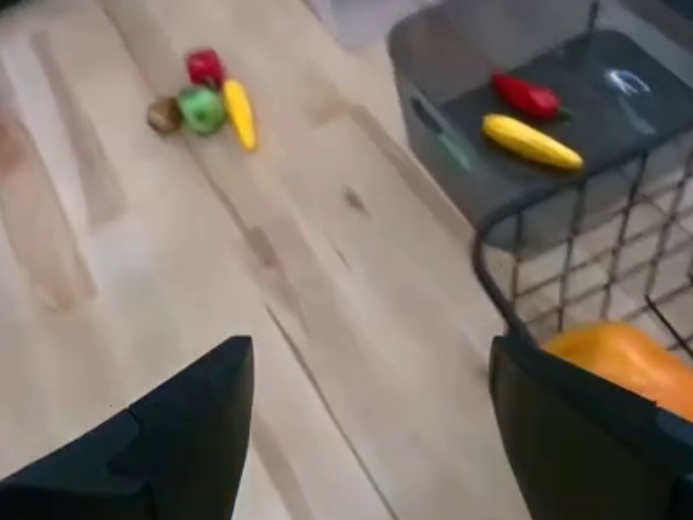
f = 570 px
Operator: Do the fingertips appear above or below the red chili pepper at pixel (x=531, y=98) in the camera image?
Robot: Below
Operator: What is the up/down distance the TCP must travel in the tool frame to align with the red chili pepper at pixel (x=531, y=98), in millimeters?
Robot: 31 mm up
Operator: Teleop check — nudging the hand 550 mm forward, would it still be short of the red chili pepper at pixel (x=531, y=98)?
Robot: No
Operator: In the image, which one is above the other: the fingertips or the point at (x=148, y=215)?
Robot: The point at (x=148, y=215)
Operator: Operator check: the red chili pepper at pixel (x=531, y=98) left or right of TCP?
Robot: Right
